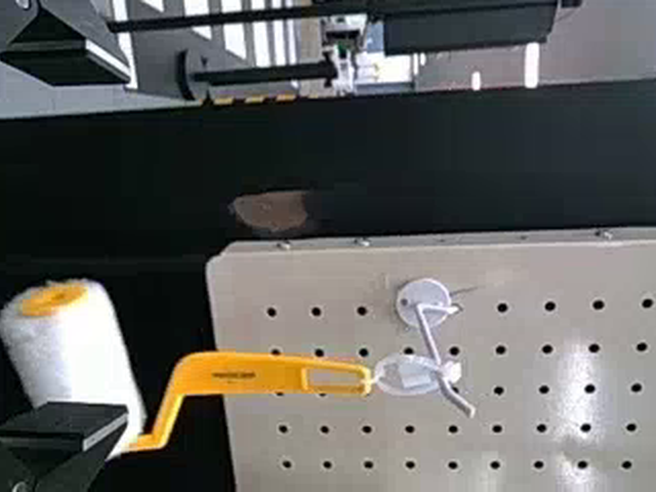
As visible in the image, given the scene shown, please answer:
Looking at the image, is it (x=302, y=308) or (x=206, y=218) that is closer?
(x=302, y=308)

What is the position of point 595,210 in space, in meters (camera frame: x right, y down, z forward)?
(0.180, -0.024, 0.291)

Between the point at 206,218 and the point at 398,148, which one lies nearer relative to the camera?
the point at 398,148

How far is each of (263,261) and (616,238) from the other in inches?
8.44

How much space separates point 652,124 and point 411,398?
0.236m

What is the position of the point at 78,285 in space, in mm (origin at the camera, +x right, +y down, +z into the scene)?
(-115, 19, 207)

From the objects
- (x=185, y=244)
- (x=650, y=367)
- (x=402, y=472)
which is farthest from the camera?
(x=185, y=244)

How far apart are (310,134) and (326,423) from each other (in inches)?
7.81

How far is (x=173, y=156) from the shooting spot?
1.050 feet

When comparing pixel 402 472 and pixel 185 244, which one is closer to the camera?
pixel 402 472

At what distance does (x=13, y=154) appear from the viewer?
0.337 metres

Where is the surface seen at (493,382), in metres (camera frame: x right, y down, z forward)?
(0.107, 0.089, 0.284)

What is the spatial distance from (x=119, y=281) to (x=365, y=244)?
194mm

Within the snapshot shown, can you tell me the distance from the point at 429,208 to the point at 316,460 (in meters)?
0.194

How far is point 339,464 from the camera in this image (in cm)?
31.1

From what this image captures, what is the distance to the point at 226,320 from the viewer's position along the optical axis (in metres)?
0.292

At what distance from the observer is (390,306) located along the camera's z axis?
278mm

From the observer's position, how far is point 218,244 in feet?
1.087

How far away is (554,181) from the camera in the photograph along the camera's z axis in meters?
0.290

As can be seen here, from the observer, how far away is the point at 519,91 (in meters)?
0.279

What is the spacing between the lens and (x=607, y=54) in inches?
95.90

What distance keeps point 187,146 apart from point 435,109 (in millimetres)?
174

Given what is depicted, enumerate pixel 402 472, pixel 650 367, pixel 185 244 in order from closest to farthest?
pixel 650 367 < pixel 402 472 < pixel 185 244
